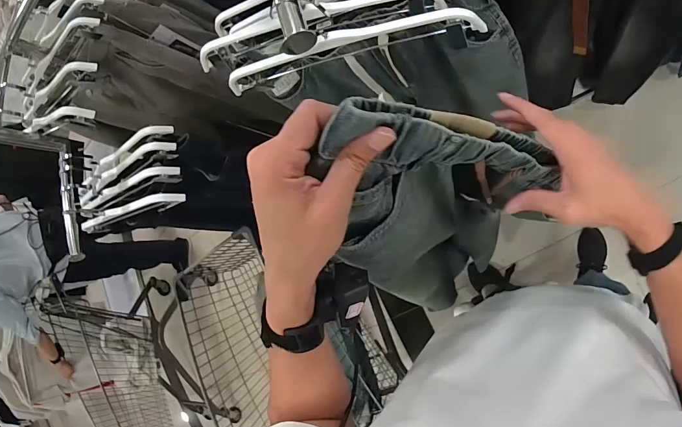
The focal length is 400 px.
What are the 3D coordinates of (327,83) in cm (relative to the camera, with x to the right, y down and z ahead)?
(-3.5, -23.8, 72.0)

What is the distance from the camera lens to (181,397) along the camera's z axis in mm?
2111

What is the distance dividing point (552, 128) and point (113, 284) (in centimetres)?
311.7

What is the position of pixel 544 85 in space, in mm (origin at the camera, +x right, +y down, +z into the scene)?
(599, -397, 1052)

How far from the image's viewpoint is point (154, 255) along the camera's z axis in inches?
86.99

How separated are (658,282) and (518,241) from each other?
1.114 m

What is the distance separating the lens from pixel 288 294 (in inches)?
11.28

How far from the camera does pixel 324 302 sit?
1.090 ft

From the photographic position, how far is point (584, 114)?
1.251 metres

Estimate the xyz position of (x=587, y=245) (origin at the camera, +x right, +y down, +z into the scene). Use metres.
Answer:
(0.872, 0.121, 1.230)

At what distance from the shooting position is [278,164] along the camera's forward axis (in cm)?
23.9

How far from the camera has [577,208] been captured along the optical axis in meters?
0.310

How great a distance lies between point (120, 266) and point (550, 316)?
239.1cm

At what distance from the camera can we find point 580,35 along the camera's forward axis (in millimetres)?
695

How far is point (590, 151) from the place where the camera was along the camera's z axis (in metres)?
0.294
